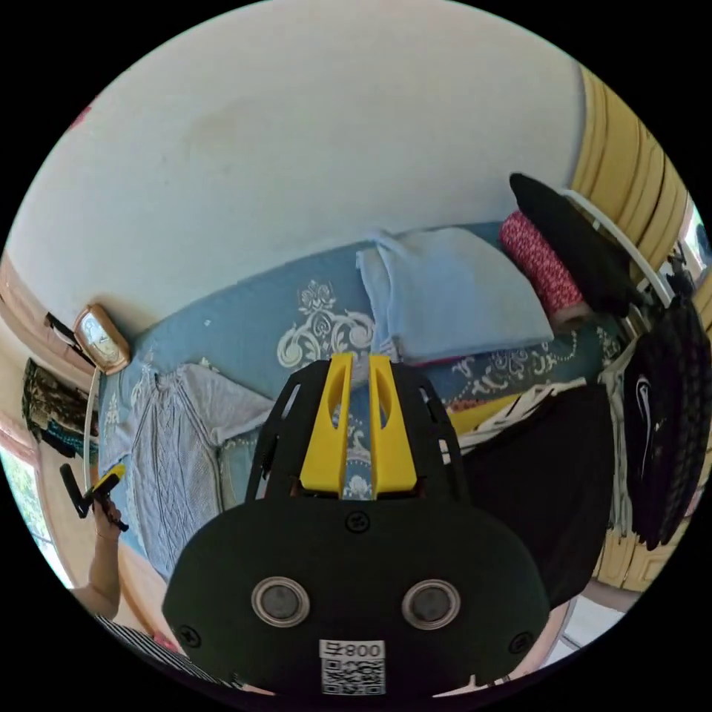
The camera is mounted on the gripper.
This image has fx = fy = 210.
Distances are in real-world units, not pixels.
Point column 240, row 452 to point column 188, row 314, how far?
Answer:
56.9 centimeters
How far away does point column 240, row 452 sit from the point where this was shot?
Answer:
38.9 centimeters
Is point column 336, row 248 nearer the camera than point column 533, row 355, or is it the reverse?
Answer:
Point column 533, row 355
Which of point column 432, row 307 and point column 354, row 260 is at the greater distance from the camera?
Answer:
Point column 354, row 260
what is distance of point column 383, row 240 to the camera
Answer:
43.1 centimeters
